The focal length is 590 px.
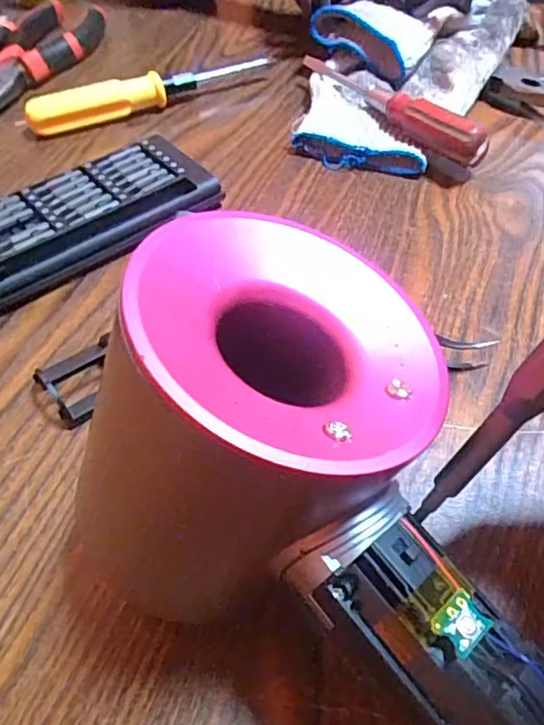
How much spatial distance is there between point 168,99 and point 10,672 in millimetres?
325

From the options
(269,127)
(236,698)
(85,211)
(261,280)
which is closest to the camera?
(261,280)

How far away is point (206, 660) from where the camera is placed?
18.5 centimetres

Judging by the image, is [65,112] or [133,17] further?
[133,17]

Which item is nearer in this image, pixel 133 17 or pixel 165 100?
pixel 165 100

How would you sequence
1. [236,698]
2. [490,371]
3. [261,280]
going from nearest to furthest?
[261,280] < [236,698] < [490,371]

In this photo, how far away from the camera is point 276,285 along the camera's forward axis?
6.12 inches

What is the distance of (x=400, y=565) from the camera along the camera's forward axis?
5.25 inches

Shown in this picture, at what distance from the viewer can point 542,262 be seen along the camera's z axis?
0.988ft

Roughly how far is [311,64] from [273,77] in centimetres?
2.9

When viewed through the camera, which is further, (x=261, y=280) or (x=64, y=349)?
(x=64, y=349)

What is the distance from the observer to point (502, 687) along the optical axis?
121 mm

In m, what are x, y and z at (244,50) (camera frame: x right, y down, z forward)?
(-0.019, -0.226, 0.434)

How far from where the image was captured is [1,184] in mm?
338

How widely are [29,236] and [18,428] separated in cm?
9.9

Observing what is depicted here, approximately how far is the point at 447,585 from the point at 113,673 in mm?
110

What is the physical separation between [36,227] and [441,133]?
22.1 centimetres

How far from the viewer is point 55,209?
0.300m

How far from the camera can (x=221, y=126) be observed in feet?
1.228

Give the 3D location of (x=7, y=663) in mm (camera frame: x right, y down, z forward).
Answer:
(-80, 92, 186)

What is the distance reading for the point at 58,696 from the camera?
0.180 metres

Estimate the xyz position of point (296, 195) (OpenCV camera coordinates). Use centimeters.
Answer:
(1.4, -9.3, 33.2)

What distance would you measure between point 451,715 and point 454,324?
7.25 inches
